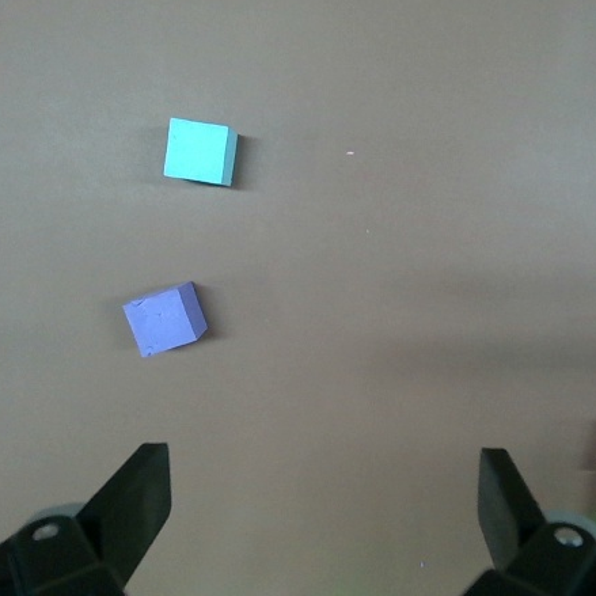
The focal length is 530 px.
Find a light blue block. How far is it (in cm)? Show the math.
Location: (201, 148)
Edges: (196, 179), (205, 123)
Span in pixels = √((205 − 196)² + (179 − 123)²) = 57 px
Actual span ≈ 5.7 cm
Depth = focal length × actual span / span in pixels = 530 × 5.7 / 57 = 53.0 cm
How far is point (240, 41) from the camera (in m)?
0.58
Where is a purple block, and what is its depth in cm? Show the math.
Location: (166, 318)
Edges: (132, 330), (200, 308)
Span in pixels = √((200 − 132)² + (330 − 308)²) = 71 px
Actual span ≈ 7.5 cm
Depth = focal length × actual span / span in pixels = 530 × 7.5 / 71 = 56.0 cm
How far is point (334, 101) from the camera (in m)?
0.59
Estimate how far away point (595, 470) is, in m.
0.67
